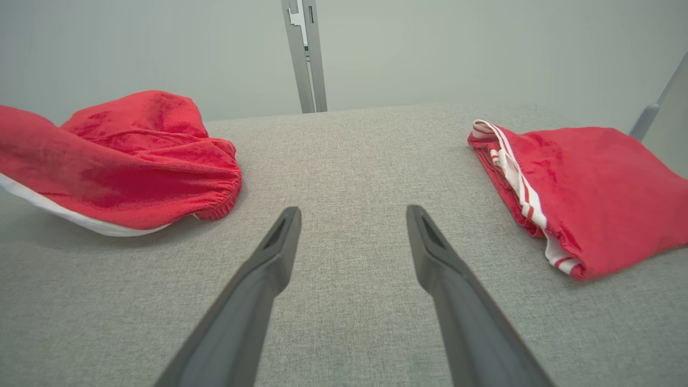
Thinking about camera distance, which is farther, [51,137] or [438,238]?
[51,137]

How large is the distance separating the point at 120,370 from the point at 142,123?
0.212 metres

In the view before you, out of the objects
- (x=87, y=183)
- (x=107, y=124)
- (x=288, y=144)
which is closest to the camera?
(x=87, y=183)

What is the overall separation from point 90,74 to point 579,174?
1050mm

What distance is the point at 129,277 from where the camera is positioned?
0.217 metres

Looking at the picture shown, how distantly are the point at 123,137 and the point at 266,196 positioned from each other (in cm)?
14.1

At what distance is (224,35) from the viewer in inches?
25.49

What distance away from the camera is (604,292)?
184 mm

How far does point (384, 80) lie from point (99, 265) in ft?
2.312

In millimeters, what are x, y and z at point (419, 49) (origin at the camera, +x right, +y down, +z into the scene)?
(195, -370, 678)

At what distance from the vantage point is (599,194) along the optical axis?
0.222m

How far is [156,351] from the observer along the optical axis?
0.178 meters

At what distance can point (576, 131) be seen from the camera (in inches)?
11.77

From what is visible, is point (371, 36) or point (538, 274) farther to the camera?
point (371, 36)

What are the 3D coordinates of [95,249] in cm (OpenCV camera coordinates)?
(-23.4, 5.3, 24.2)

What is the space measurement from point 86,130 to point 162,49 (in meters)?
0.558

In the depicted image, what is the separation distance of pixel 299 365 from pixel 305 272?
0.064m

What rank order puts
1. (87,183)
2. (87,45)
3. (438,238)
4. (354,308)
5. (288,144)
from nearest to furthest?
(438,238) < (354,308) < (87,183) < (288,144) < (87,45)

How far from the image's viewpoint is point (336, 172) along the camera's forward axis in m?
0.304

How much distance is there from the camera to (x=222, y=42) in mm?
656

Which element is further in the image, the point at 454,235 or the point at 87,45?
the point at 87,45

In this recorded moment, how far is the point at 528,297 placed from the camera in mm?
187

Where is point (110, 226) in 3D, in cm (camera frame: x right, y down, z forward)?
(-19.9, 2.8, 22.1)
